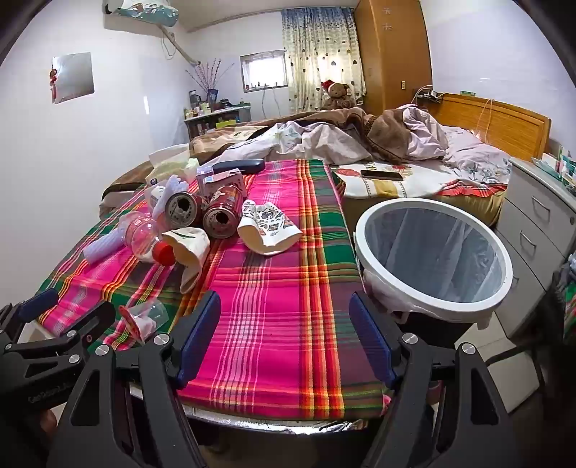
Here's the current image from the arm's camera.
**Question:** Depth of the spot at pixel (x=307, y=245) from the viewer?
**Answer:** 27.0 centimeters

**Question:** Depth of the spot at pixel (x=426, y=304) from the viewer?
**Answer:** 16.4 centimeters

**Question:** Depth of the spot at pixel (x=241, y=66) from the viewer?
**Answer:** 210.3 centimeters

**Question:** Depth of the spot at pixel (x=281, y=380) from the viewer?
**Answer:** 13.9 centimeters

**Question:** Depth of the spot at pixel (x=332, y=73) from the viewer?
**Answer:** 203.7 centimeters

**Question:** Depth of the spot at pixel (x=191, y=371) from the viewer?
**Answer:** 6.8 centimeters

